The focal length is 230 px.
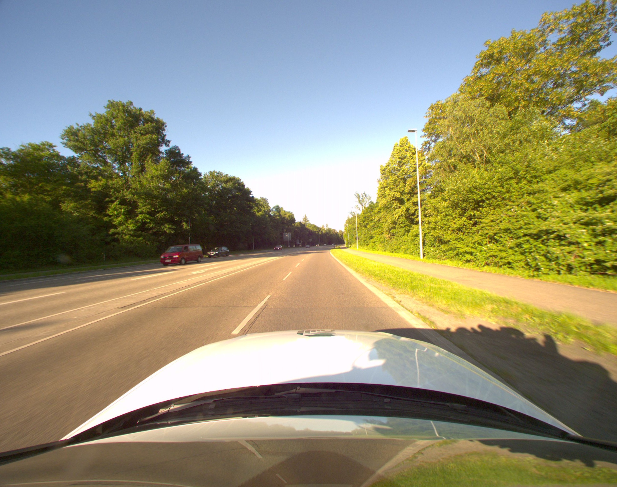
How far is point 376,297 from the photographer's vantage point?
258 inches

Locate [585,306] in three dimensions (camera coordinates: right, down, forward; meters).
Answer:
(5.92, 1.38, 5.01)

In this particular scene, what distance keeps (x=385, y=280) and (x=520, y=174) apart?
8.04 m

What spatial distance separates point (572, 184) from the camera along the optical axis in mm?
9464

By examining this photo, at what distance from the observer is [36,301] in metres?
6.78

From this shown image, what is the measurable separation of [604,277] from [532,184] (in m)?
5.07

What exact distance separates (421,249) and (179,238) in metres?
40.3

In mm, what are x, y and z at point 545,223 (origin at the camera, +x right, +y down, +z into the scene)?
(8099, -644, 8021)

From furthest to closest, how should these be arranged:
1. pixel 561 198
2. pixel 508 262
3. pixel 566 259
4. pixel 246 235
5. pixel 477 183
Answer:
pixel 246 235, pixel 477 183, pixel 508 262, pixel 561 198, pixel 566 259

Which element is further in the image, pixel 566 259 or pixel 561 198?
pixel 561 198

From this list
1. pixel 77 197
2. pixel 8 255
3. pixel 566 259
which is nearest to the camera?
pixel 566 259

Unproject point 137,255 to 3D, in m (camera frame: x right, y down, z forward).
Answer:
(-23.63, 1.76, 31.08)

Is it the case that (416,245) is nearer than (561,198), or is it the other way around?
(561,198)

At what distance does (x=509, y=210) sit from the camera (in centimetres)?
1055

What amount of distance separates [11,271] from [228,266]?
17.9 meters

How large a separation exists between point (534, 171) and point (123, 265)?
31.7 meters

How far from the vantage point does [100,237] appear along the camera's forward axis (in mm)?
26515

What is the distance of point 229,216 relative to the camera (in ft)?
155

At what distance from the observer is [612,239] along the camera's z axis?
6610 millimetres

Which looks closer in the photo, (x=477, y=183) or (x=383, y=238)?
(x=477, y=183)

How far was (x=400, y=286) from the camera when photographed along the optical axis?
7759 millimetres

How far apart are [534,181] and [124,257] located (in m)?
39.4

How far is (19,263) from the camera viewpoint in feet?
63.2
